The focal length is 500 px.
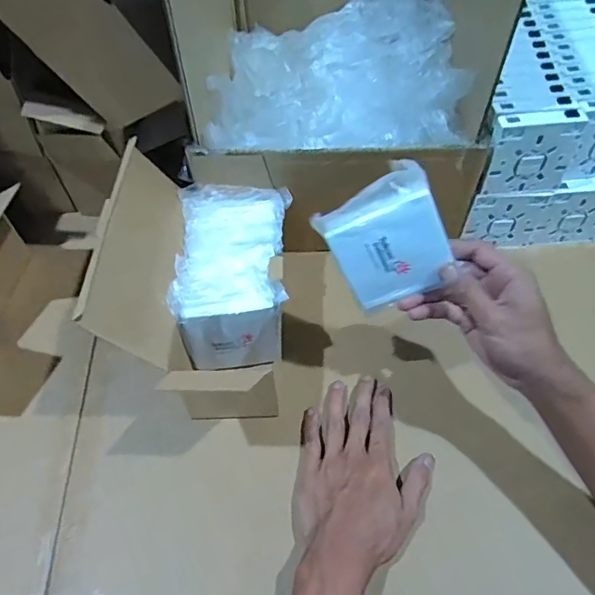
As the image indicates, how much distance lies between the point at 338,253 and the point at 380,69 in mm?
218

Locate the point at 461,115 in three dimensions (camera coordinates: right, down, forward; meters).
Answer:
(0.179, -0.196, 0.546)

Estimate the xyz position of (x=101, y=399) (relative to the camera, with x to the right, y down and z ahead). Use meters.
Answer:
(-0.201, 0.107, 0.513)

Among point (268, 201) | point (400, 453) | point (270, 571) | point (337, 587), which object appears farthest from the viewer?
point (268, 201)

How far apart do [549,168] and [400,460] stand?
34.4 centimetres

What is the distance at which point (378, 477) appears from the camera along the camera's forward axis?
0.420 m

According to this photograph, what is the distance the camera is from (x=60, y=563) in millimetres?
414

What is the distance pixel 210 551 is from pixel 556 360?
12.71 inches

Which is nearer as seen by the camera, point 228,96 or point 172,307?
point 172,307

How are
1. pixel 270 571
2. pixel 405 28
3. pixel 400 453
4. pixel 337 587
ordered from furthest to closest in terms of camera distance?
pixel 405 28 > pixel 400 453 > pixel 270 571 > pixel 337 587

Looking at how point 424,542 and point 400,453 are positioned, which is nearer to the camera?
point 424,542

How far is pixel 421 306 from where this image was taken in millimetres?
428

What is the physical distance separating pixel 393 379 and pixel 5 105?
504 mm

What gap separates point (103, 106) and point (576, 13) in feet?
1.810

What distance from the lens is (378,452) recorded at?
0.442 meters

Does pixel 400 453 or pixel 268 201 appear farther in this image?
pixel 268 201

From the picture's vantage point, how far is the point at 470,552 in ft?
1.320

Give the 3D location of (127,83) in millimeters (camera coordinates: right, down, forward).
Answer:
(-156, -195, 473)

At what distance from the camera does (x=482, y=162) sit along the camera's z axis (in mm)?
518

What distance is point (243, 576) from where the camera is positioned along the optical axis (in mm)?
403

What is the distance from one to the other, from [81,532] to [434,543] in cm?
30.4

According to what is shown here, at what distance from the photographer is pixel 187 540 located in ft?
1.375

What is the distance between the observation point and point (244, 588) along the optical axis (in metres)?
0.398
